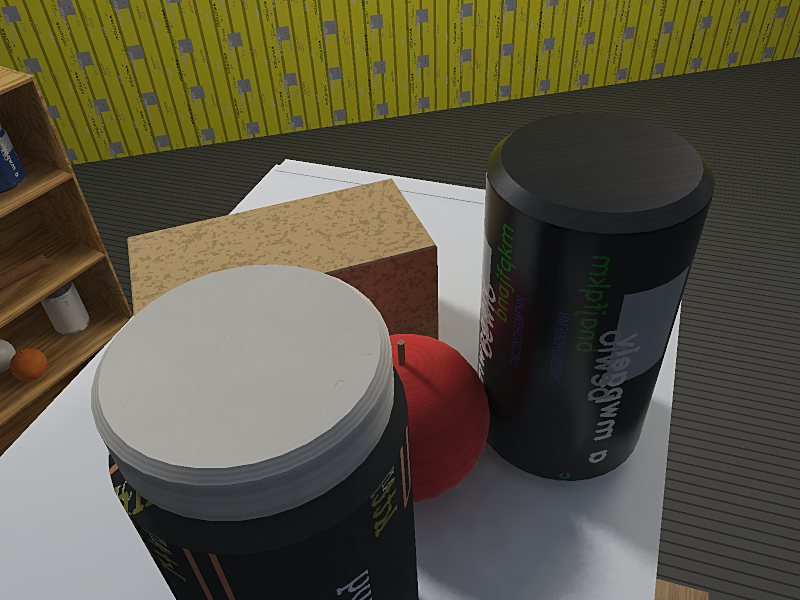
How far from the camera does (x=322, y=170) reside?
440 mm

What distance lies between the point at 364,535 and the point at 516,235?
3.87 inches

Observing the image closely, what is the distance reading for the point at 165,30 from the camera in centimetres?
248.2

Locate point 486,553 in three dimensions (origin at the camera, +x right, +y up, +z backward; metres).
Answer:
(0.030, -0.089, -0.241)

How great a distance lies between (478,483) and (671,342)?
0.389 feet

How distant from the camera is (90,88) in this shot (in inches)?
100.47

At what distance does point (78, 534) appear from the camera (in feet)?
0.83

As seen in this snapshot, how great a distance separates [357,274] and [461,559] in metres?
0.11

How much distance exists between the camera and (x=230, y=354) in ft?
0.44

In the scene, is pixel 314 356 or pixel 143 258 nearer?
pixel 314 356

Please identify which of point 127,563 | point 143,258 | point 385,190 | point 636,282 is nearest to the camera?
point 636,282

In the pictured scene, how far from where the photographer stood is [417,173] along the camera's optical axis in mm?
2556

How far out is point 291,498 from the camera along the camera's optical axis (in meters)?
0.12

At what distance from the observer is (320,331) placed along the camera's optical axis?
5.37 inches

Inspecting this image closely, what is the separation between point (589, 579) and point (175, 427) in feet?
0.55

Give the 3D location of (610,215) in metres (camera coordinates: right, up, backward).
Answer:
(0.056, 0.022, -0.181)

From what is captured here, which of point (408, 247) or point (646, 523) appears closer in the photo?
point (646, 523)
